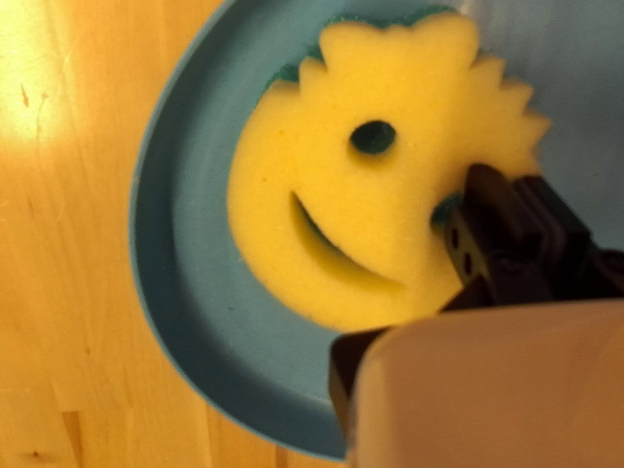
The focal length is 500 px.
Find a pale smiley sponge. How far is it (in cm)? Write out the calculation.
Location: (378, 168)
Edge pixels: (286, 304), (474, 23)
Size in pixels = sqrt((474 - 286)^2 + (304 - 23)^2) = 338 px
True size: about 10.2 cm
Depth = focal length * true size / size in pixels = 500 * 10.2 / 338 = 15.1 cm
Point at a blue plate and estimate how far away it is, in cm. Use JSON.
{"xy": [620, 31], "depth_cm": 17.5}
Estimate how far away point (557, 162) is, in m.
0.199
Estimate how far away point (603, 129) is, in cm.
19.4
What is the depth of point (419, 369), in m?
0.071
